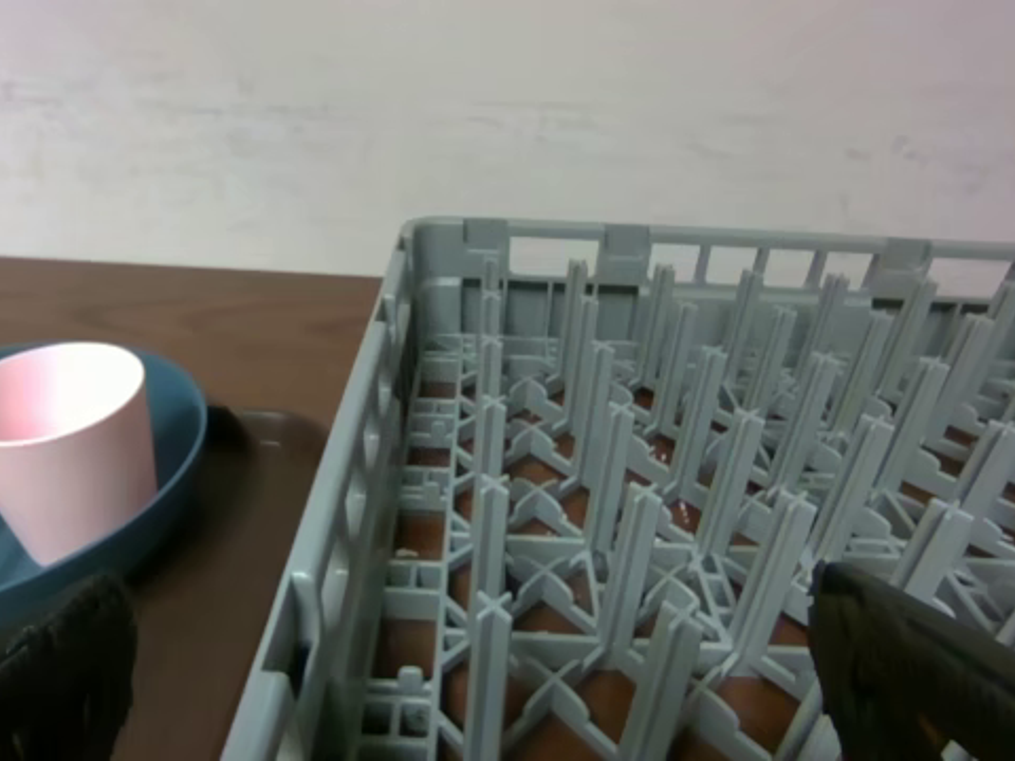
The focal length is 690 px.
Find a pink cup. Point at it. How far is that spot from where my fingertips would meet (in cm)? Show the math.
Where the fingertips would meet: pixel (455, 629), depth: about 9.5 cm
Pink cup: pixel (47, 413), depth: about 31.0 cm
Ahead = object depth - fingertip depth = 31.0 - 9.5 = 21.5 cm
Right of the fingertips: about -18.6 cm
Down from the fingertips: about -1.9 cm
Distance = sqrt(ahead^2 + right^2 + down^2) = sqrt(21.5^2 + (-18.6)^2 + (-1.9)^2) = 28.5 cm
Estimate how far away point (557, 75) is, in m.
0.517
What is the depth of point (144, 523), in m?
0.293
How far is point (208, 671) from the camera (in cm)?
27.4
